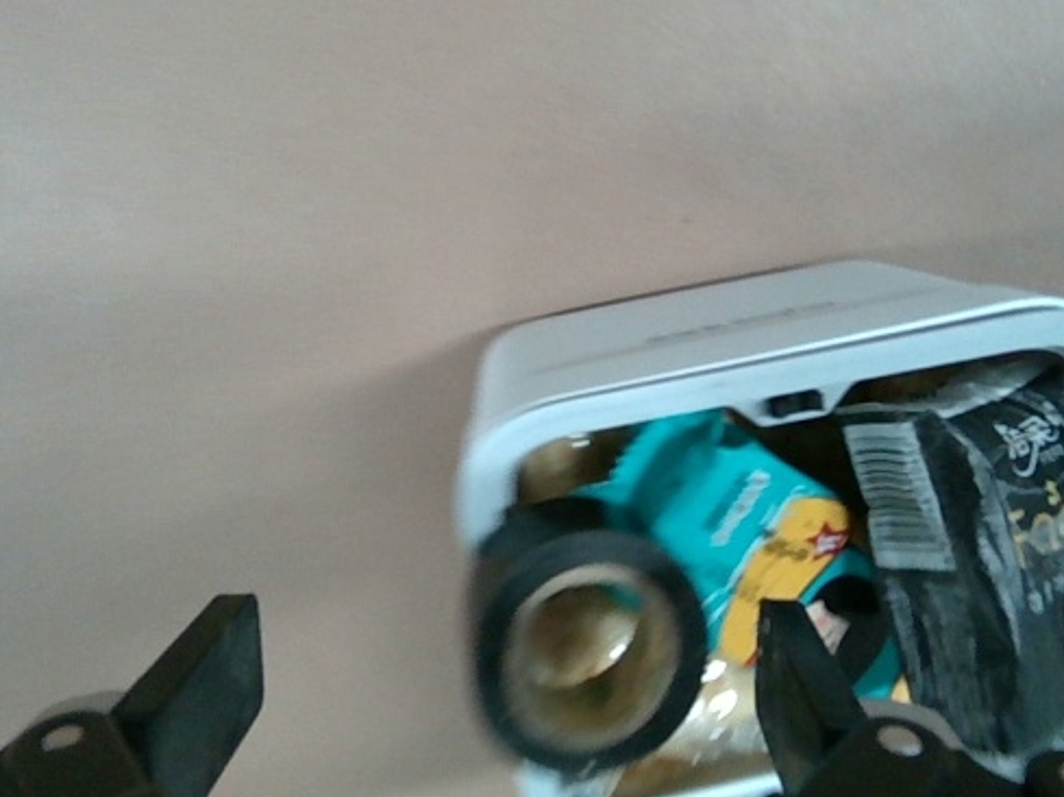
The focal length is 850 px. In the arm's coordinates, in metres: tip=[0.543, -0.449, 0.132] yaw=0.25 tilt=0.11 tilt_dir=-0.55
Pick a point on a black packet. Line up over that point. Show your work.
Black packet: at (1001, 562)
Where the gripper would land: (508, 651)
Error right in the picture: about 0.102 m
Error up in the picture: about 0.011 m
Picture right, in the arm's axes = (cos(yaw), sin(yaw)) = (cos(0.25), sin(0.25)) = (0.969, 0.247)
Picture up, in the arm's axes = (-sin(yaw), cos(yaw)) = (-0.247, 0.969)
Move = error right * picture right + error up * picture up = 0.102 * (0.969, 0.247) + 0.011 * (-0.247, 0.969) = (0.096, 0.036) m
New position = tip + move = (0.543, -0.449) + (0.096, 0.036) = (0.639, -0.413) m
Distance to move = sqrt(0.096^2 + 0.036^2) = 0.103 m
Lined up before moving (within 0.02 m)? 0.103 >= 0.02, so no
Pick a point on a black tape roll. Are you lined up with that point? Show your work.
Black tape roll: at (577, 695)
Where the gripper would land: (508, 651)
Error right in the picture: about 0.014 m
Error up in the picture: about -0.016 m
Picture right, in the arm's axes = (cos(yaw), sin(yaw)) = (cos(0.25), sin(0.25)) = (0.969, 0.247)
Picture up, in the arm's axes = (-sin(yaw), cos(yaw)) = (-0.247, 0.969)
Move = error right * picture right + error up * picture up = 0.014 * (0.969, 0.247) + (-0.016) * (-0.247, 0.969) = (0.018, -0.012) m
New position = tip + move = (0.543, -0.449) + (0.018, -0.012) = (0.561, -0.461) m
Distance to move = sqrt(0.018^2 + (-0.012)^2) = 0.022 m
Lined up (within 0.02 m)? 0.022 >= 0.02, so no
